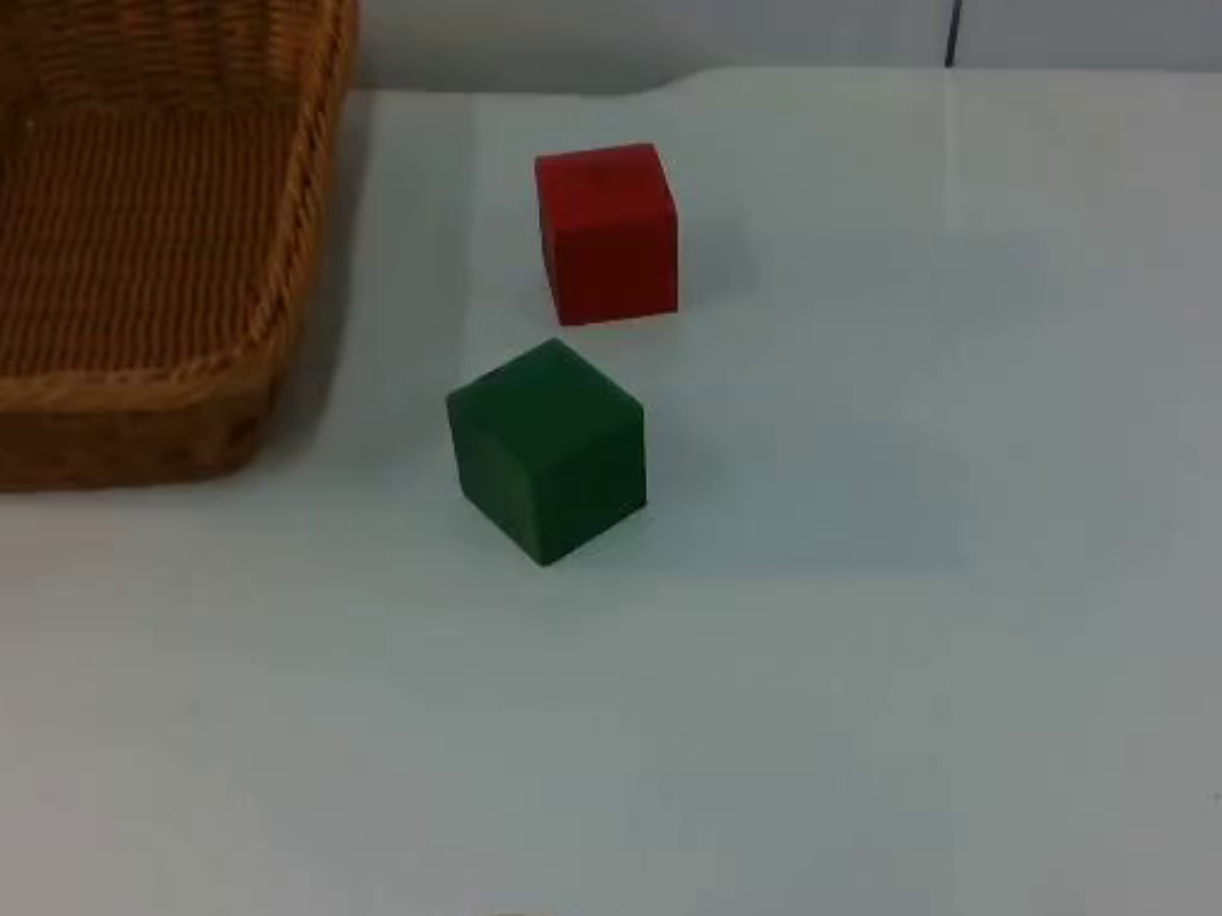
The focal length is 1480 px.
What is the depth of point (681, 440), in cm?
56.3
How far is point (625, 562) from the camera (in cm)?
52.4
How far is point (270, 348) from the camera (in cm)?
50.0
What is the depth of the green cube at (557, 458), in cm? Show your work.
Physical size ≈ 6.6 cm
Endpoints: (503, 368), (601, 530)
Size in pixels = √((601 − 503)² + (530 − 368)²) = 189 px
Depth = focal length × physical size ÷ size in pixels = 1480 × 6.6 ÷ 189 = 51.7 cm
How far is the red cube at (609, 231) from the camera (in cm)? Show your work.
Physical size ≈ 6.7 cm
Endpoints: (600, 151), (621, 320)
Size in pixels = √((621 − 600)² + (320 − 151)²) = 170 px
Depth = focal length × physical size ÷ size in pixels = 1480 × 6.7 ÷ 170 = 58.3 cm
